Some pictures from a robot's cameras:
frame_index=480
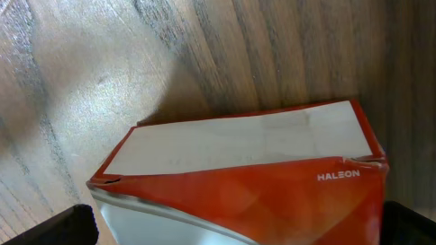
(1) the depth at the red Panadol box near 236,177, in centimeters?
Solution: 6.7 cm.
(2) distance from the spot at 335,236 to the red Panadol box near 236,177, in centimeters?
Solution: 2.8 cm.
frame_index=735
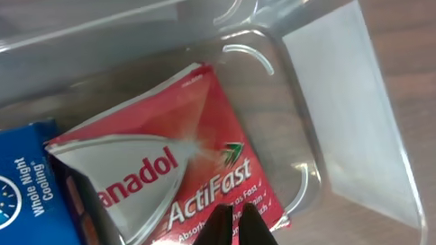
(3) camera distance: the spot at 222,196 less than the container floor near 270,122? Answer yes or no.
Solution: Yes.
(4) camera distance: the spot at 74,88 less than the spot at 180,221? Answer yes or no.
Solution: No.
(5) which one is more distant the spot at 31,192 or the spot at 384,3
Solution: The spot at 384,3.
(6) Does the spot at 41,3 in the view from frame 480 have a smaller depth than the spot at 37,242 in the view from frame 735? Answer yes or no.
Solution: Yes.
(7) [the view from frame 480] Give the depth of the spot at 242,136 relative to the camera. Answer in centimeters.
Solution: 7.8 cm.
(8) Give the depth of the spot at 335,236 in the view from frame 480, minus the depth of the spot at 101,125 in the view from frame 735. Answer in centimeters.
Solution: -3.5 cm.
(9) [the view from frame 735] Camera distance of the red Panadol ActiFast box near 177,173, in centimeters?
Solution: 10.8 cm.
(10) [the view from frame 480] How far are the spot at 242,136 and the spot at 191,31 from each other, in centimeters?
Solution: 3.2 cm.
